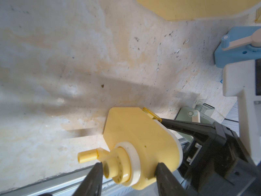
Prompt: what is distance of the point at (228, 41) to the camera
Use cm.
Response: 20.4 centimeters

Prompt: what is distance of the yellow sharpener at (135, 132) to the camera
Use cm.
Response: 10.6 centimeters

Prompt: what is distance of the point at (209, 56) to the camera
Use cm.
Response: 23.1 centimeters

Prompt: what is distance of the point at (78, 185) to the camera
Use cm.
Response: 16.4 centimeters

